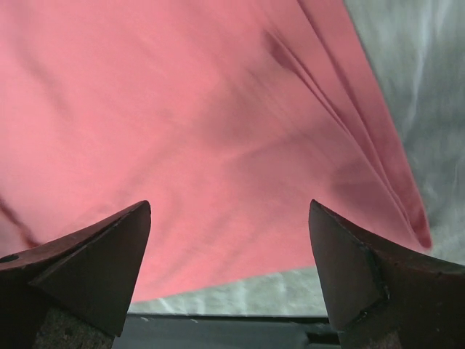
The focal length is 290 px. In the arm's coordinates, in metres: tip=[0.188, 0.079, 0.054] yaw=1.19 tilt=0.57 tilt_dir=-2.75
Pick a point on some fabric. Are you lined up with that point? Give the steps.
Fabric: at (228, 113)
Spot straight below the gripper: (255, 175)
Offset right in the image ≈ -0.018 m
Offset up in the image ≈ 0.039 m
Image right, in the arm's axes = (cos(yaw), sin(yaw)) = (cos(1.19), sin(1.19)) = (0.372, 0.928)
Image up, in the arm's axes = (-sin(yaw), cos(yaw)) = (-0.928, 0.372)
Move = offset right × image right + offset up × image up = -0.018 × (0.372, 0.928) + 0.039 × (-0.928, 0.372) = (-0.043, -0.002) m
New position = tip + move = (0.188, 0.079) + (-0.043, -0.002) = (0.145, 0.077) m
Distance to move = √((-0.043)² + (-0.002)²) = 0.043 m
Lined up (within 0.02 m)? 0.043 ≥ 0.02, so no
